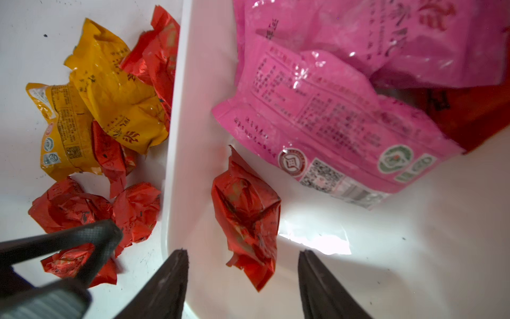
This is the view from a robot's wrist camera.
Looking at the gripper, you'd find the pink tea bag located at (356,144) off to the right in this shot.
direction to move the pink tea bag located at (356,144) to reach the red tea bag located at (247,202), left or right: left
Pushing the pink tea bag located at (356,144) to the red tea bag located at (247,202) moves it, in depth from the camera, farther
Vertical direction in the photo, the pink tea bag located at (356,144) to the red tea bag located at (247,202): down.
